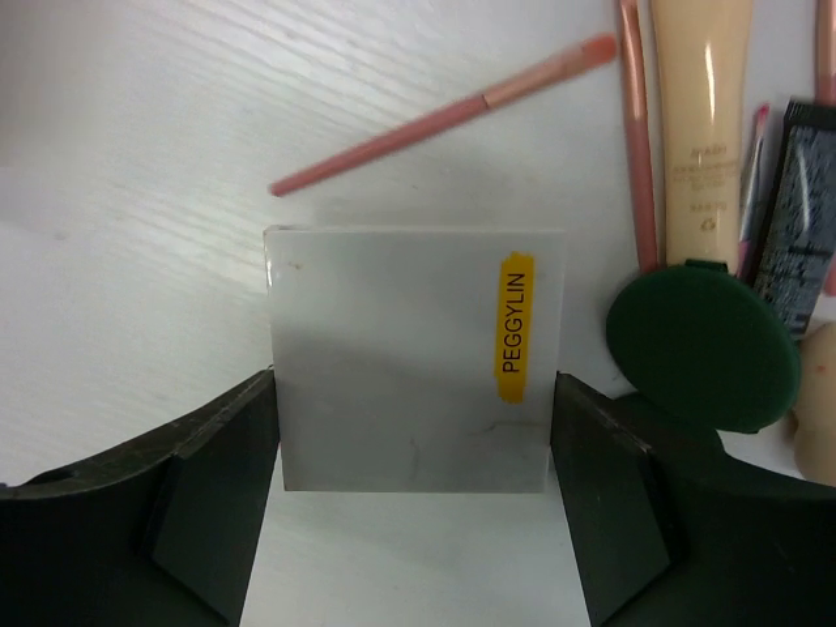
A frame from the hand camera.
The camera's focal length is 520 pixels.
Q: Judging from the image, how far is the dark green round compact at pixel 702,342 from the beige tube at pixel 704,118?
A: 6.0 centimetres.
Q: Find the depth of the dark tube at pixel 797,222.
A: 13.9 centimetres.
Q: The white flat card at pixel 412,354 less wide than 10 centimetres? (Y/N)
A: Y.
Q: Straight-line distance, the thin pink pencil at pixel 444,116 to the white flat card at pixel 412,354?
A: 6.8 centimetres.
